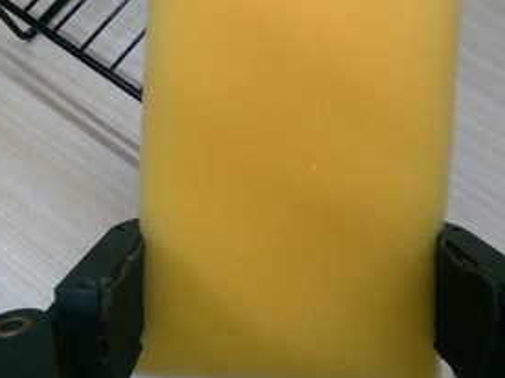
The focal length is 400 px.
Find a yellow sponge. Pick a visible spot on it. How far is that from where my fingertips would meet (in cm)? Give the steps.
Where the fingertips would meet: pixel (280, 248), depth ~ 11.2 cm
Yellow sponge: pixel (296, 127), depth ~ 8.8 cm
Forward = object depth - fingertip depth = 8.8 - 11.2 = -2.4 cm
Right of the fingertips ~ 0.2 cm
Down from the fingertips ~ -2.8 cm
Straight-line distance = sqrt(forward**2 + right**2 + down**2) = sqrt((-2.4)**2 + 0.2**2 + (-2.8)**2) = 3.7 cm
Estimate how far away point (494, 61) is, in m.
0.227
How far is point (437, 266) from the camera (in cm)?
8.7
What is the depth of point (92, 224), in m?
0.202
